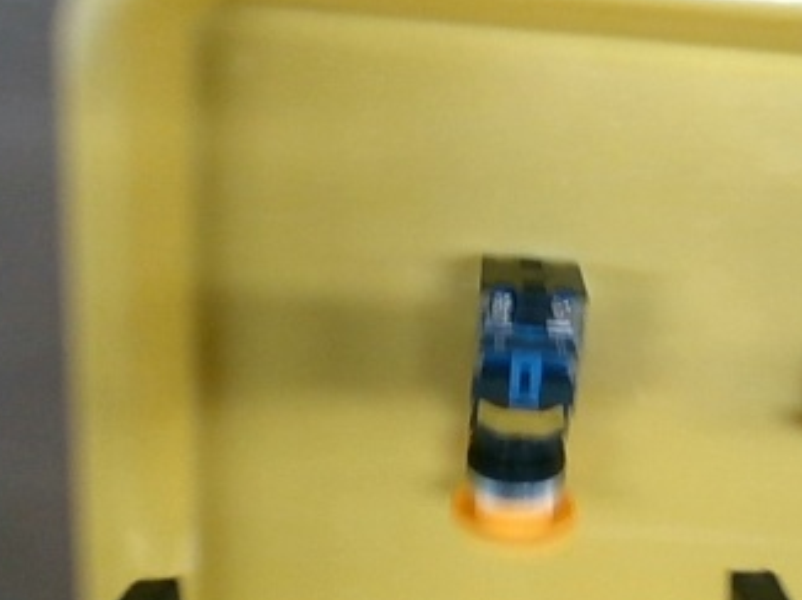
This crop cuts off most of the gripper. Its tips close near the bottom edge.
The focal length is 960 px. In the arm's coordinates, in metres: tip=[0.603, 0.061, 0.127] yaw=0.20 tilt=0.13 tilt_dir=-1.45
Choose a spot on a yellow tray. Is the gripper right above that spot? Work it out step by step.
Yellow tray: at (321, 114)
Where the gripper would land: (479, 385)
Error right in the image ≈ -0.046 m
Error up in the image ≈ 0.070 m
Image right, in the arm's axes = (cos(yaw), sin(yaw)) = (cos(0.20), sin(0.20)) = (0.980, 0.199)
Image up, in the arm's axes = (-sin(yaw), cos(yaw)) = (-0.199, 0.980)
Move = error right * image right + error up * image up = -0.046 * (0.980, 0.199) + 0.070 * (-0.199, 0.980) = (-0.059, 0.059) m
Target = tip + move = (0.603, 0.061) + (-0.059, 0.059) = (0.544, 0.120) m
Distance to move = sqrt((-0.059)^2 + 0.059^2) = 0.083 m
Lined up (within 0.02 m)? 0.083 >= 0.02, so no
